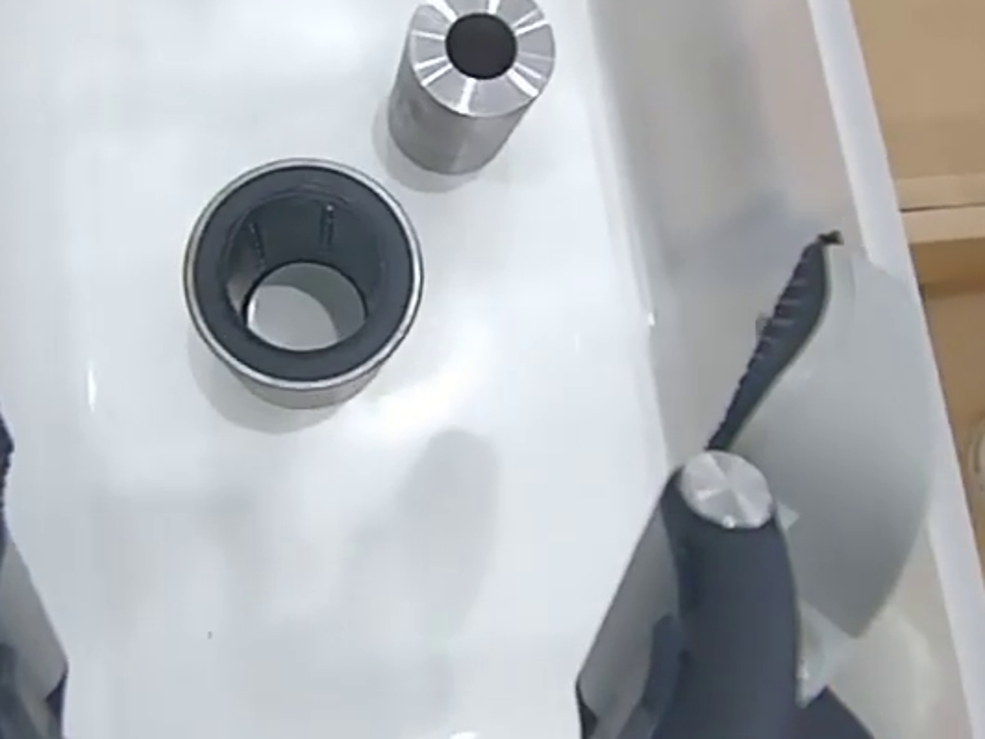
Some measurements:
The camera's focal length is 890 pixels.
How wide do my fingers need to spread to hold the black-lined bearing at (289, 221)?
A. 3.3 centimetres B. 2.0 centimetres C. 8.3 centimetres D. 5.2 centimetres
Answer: D
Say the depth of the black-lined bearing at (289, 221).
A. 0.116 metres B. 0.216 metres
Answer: B
